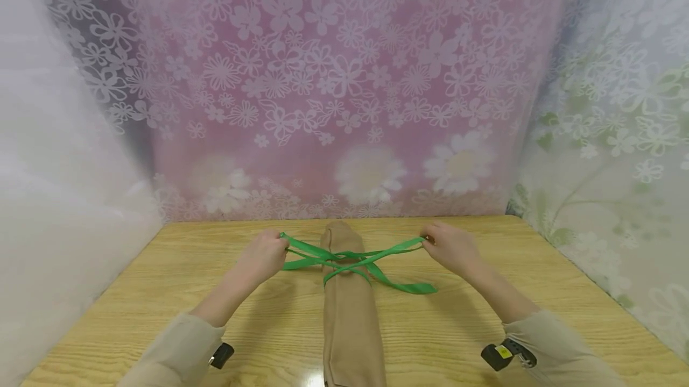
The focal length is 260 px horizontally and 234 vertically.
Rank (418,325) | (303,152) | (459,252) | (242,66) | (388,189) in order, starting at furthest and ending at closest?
1. (388,189)
2. (303,152)
3. (242,66)
4. (418,325)
5. (459,252)

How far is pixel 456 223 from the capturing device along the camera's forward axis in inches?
27.56

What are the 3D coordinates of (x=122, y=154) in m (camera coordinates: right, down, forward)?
(-0.460, -0.093, 0.552)

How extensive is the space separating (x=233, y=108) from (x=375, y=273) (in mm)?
488

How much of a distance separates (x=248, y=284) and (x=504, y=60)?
0.640m

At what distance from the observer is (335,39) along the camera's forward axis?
0.493 metres

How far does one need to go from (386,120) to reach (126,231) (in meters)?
0.636

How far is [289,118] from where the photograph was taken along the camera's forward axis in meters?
0.568

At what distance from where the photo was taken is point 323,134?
22.88 inches

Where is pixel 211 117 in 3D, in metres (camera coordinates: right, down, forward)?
(-0.269, -0.181, 0.551)

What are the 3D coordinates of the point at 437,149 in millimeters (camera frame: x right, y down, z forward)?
(237, -116, 615)

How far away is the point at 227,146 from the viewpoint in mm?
594

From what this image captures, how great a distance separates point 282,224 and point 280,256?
0.988ft

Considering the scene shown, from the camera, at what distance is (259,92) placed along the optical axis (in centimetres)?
53.7

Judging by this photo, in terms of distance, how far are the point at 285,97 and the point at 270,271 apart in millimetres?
393

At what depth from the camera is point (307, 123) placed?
0.570 m

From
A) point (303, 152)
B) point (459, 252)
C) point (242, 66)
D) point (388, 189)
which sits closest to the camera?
point (459, 252)

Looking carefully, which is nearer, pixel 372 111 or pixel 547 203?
pixel 372 111

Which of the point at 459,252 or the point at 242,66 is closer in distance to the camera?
the point at 459,252

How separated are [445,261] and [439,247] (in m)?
0.025

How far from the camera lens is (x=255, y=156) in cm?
61.2

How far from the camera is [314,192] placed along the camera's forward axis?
2.213ft

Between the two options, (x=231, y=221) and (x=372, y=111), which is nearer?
(x=372, y=111)
